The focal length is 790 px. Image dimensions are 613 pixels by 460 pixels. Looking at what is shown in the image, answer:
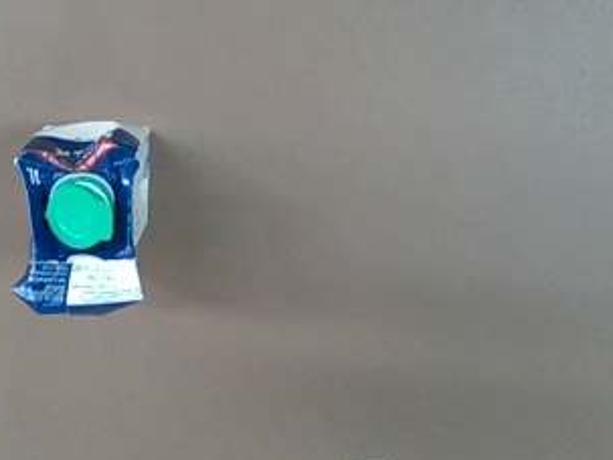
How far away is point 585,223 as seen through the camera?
2.028 ft

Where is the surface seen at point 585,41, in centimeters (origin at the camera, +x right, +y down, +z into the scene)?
(19.6, -13.5, 59.0)

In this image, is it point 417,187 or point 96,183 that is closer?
point 96,183

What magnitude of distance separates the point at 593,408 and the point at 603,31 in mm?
285

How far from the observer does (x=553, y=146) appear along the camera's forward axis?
0.601 m

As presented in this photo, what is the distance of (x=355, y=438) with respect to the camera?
0.619 m

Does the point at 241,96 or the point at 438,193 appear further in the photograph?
the point at 438,193

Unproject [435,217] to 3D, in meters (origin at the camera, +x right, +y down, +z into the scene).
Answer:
(0.092, -0.010, 0.595)

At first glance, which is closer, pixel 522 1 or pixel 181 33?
pixel 181 33

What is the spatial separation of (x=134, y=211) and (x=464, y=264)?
0.309 m

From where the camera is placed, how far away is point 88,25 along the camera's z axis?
1.706ft

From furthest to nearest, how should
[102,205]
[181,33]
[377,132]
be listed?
[377,132] → [181,33] → [102,205]

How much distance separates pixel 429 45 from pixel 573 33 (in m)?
0.104

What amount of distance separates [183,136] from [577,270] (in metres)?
0.311

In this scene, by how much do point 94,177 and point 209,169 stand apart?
0.206 meters

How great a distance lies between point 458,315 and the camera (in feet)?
2.014

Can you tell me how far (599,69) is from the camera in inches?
23.47

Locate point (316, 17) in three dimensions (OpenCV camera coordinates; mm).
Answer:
(6, -149, 550)

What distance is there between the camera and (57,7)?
1.684 ft

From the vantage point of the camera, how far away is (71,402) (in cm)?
57.1

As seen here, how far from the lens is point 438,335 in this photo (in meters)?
0.614

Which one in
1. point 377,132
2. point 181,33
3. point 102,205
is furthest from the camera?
point 377,132

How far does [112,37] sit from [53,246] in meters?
0.219
